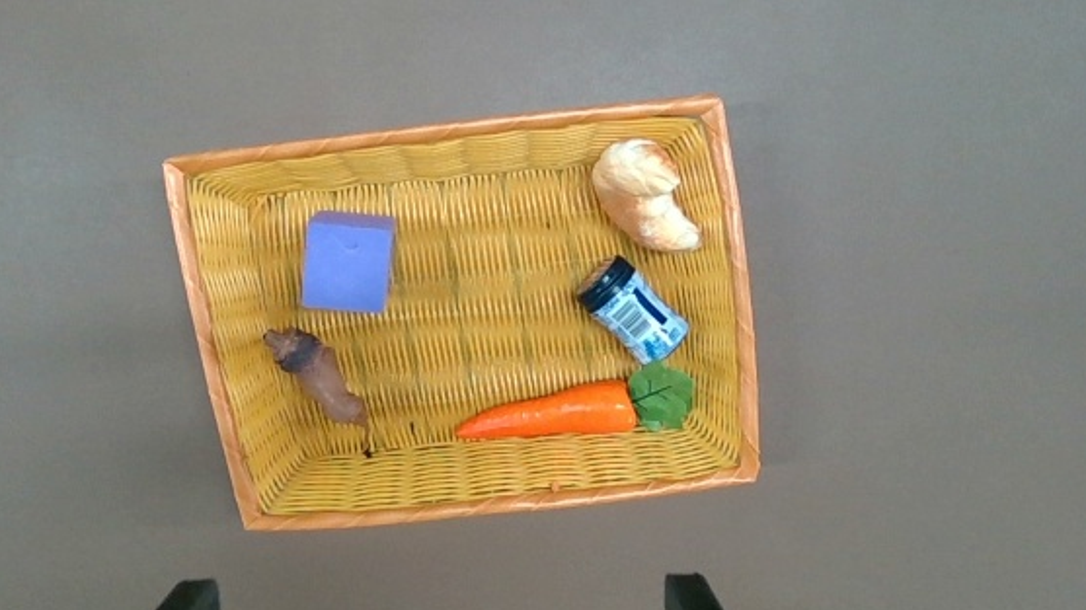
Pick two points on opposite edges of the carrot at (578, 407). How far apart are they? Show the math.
Actual size ~ 12.1 cm
Edges: (479, 413), (633, 405)
Size in pixels = sqrt((633 - 479)**2 + (413 - 405)**2) = 154 px
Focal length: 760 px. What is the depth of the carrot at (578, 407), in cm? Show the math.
Depth = focal length * actual size / size in pixels = 760 * 12.1 / 154 = 59.7 cm
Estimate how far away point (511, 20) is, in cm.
57.1
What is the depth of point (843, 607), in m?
0.644
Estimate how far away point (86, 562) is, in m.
0.648
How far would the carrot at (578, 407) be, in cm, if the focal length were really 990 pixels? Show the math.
Depth = focal length * actual size / size in pixels = 990 * 12.1 / 154 = 77.8 cm
